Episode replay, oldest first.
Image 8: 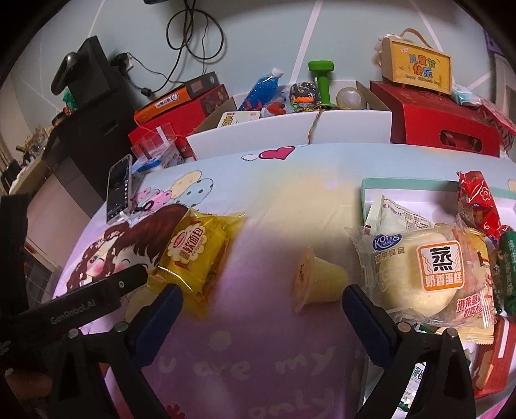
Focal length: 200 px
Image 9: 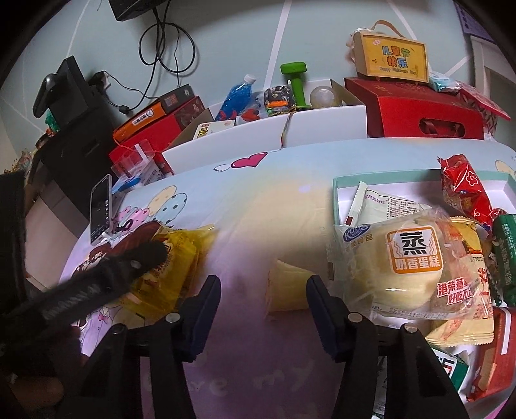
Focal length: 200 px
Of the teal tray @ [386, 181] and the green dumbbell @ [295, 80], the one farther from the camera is the green dumbbell.
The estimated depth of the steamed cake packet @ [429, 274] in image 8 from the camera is 2.7 inches.
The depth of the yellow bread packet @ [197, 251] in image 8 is 6.5 inches.
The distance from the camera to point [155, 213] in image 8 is 11.1 inches.
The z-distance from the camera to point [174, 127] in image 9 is 17.1 inches.
